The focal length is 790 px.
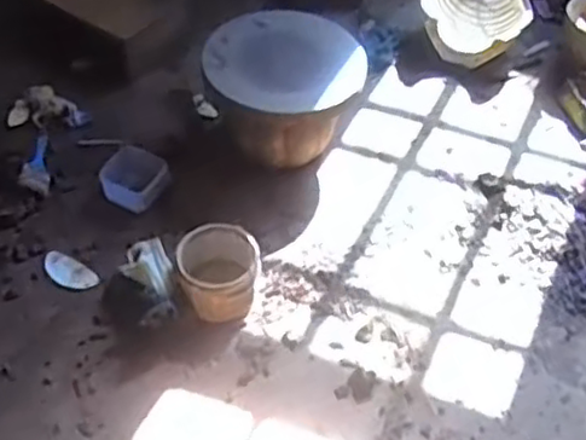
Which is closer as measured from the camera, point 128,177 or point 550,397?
point 550,397

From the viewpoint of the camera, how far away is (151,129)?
6.698 feet

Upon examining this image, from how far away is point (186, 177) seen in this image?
1988 millimetres

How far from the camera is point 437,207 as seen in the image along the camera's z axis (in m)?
1.95

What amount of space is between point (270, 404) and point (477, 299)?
53.9 centimetres

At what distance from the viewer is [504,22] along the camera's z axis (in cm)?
229.3

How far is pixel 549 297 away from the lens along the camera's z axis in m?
1.78

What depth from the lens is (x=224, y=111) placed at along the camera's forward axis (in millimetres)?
2047

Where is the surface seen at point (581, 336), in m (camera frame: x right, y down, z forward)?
(0.631, 0.255, 1.710)

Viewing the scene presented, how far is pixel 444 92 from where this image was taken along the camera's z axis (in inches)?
88.31

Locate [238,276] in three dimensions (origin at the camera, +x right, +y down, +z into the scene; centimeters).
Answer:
(-12.0, 12.4, 173.7)

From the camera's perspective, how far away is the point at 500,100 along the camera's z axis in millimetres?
2238

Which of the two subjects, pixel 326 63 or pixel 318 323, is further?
pixel 326 63

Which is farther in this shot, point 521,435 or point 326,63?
point 326,63

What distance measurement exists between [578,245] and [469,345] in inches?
15.31

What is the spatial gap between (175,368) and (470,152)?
986 mm

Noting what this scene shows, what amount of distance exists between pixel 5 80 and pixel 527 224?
1407 millimetres

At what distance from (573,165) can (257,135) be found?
2.802ft

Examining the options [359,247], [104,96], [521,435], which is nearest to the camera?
[521,435]

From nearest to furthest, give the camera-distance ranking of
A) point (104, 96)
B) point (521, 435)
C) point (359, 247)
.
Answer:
point (521, 435)
point (359, 247)
point (104, 96)

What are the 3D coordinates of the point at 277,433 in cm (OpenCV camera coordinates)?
(-3.0, 41.4, 152.9)

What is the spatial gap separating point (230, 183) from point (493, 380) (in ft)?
2.58

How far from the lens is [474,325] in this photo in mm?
1754
